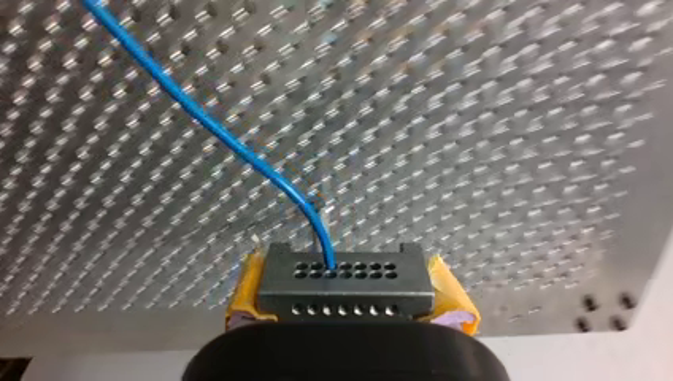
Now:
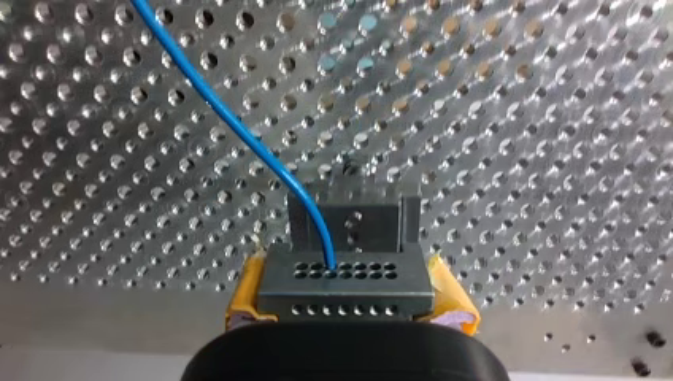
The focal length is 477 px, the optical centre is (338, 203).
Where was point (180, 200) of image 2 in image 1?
[180, 242]
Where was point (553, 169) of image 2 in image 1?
[482, 190]
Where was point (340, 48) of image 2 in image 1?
[290, 122]
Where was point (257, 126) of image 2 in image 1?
[233, 183]
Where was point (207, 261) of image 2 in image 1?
[210, 283]
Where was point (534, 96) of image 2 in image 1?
[456, 140]
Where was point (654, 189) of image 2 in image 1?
[571, 197]
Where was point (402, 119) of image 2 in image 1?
[351, 167]
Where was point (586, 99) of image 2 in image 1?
[501, 138]
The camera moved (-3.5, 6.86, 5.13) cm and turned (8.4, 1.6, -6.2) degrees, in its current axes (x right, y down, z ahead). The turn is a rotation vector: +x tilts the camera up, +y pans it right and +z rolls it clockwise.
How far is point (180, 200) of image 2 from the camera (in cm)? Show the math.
Same point in image 1: (180, 242)
Lens distortion: small
Without the rotation = (180, 242) rotated by (-8.4, -1.6, 6.2) degrees = (154, 296)
Disparity in y = 296 − 200 = 96 px
Pixels from centre = 296 − 203 = 93 px
Depth = (focal length × move down − pixels from centre × move ahead) / disparity = (477 × 6.86 − 93 × 5.13) / 96 = (3272.22 − 477.09) / 96 = 2795.13 / 96 = 29.1 cm
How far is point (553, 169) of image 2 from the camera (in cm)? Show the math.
Same point in image 1: (482, 190)
Lens distortion: small
Without the rotation = (482, 190) rotated by (-8.4, -1.6, 6.2) degrees = (466, 275)
Disparity in y = 275 − 169 = 106 px
Pixels from centre = 275 − 203 = 72 px
Depth = (focal length × move down − pixels from centre × move ahead) / disparity = (477 × 6.86 − 72 × 5.13) / 106 = (3272.22 − 369.36) / 106 = 2902.86 / 106 = 27.4 cm
